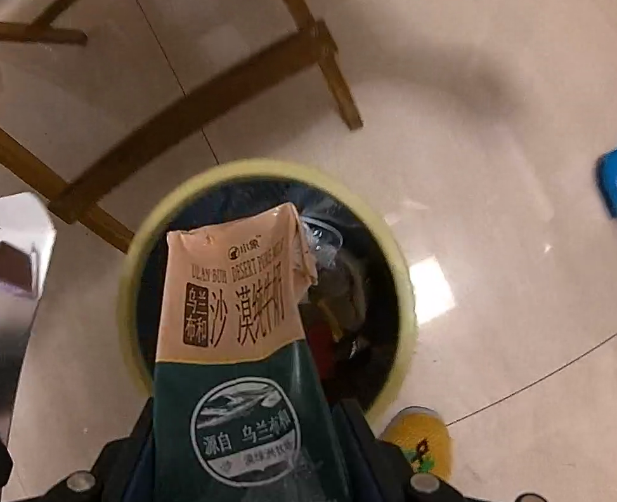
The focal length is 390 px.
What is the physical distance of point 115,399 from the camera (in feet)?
1.827

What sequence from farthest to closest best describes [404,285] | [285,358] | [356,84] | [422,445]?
[356,84]
[422,445]
[404,285]
[285,358]

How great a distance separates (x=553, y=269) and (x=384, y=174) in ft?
0.854

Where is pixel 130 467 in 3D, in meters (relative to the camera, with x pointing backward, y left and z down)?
(-0.071, 0.039, 0.048)

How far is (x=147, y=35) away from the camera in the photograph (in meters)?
0.610

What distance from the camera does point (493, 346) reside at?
1.489 ft

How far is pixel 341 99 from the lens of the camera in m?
0.456

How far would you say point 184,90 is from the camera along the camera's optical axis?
57.9 centimetres

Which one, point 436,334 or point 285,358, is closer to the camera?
point 285,358

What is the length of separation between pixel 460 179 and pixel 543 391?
301 mm

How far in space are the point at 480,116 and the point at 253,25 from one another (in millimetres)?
378

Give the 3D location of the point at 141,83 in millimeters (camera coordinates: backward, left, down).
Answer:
(-600, 281, -308)

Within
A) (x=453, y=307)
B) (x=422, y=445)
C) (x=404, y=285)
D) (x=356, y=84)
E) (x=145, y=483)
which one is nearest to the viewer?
(x=145, y=483)

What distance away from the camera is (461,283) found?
470 mm

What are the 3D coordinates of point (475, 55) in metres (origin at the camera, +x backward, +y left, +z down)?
(-0.488, -0.255, -0.294)

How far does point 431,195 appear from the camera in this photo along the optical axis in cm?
48.7

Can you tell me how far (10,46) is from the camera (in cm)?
72.3

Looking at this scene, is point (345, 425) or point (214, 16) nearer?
point (345, 425)

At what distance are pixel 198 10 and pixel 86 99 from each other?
0.899ft

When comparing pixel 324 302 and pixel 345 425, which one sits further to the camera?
pixel 324 302

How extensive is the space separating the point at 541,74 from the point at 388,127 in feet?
0.884

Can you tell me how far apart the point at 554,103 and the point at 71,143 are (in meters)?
0.820

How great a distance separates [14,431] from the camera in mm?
610
